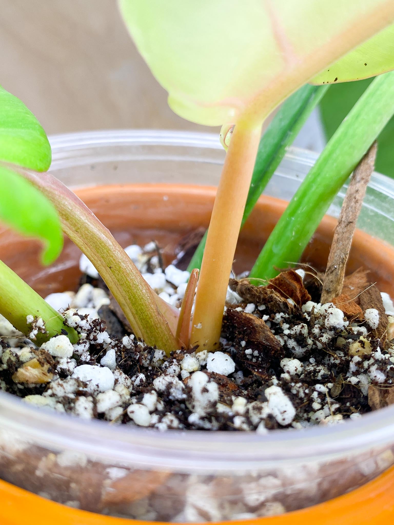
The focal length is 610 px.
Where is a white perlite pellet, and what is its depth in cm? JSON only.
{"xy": [203, 393], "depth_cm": 14.1}
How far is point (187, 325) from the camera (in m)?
0.165
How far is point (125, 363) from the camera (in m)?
0.157
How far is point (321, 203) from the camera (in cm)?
18.4
